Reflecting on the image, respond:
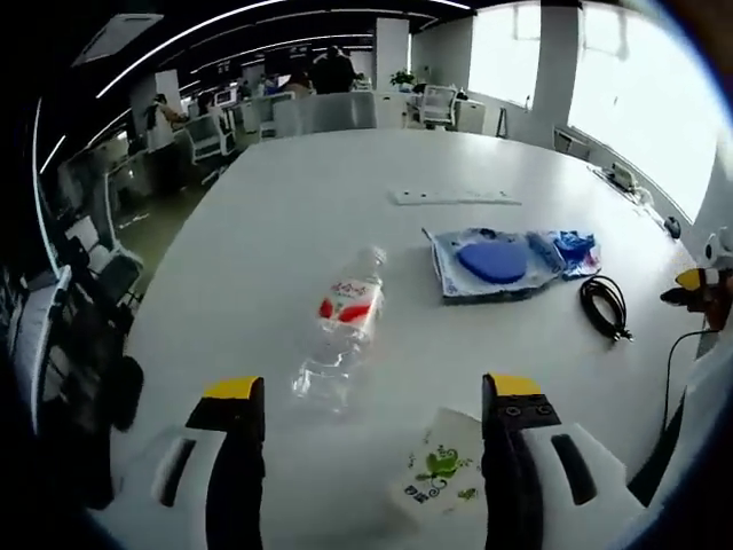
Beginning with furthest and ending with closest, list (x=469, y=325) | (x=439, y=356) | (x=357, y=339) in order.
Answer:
1. (x=469, y=325)
2. (x=439, y=356)
3. (x=357, y=339)

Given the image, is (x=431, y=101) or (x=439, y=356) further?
(x=431, y=101)

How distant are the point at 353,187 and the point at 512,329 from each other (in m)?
0.382

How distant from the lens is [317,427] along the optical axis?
0.573ft

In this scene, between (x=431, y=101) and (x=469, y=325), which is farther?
(x=431, y=101)

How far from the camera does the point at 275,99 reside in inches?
69.69

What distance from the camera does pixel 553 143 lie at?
1090 mm

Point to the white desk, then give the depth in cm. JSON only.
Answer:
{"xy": [288, 206], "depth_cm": 41.8}

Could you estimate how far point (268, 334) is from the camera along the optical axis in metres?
0.239

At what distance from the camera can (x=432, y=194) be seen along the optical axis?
0.448 m

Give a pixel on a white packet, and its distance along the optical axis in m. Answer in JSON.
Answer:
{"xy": [444, 474], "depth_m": 0.108}

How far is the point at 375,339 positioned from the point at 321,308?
68 millimetres

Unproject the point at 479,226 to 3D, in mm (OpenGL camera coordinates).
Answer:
(178, 78, -377)

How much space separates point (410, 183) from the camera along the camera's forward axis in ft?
1.562

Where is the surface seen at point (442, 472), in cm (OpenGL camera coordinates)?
(4.4, -12.7, -10.9)

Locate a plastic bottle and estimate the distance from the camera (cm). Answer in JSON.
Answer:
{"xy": [341, 328], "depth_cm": 18.9}

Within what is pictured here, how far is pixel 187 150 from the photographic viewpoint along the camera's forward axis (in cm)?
197.1

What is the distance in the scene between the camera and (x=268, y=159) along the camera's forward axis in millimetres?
621

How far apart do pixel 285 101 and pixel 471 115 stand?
284.9 centimetres

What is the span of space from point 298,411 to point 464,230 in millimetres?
317
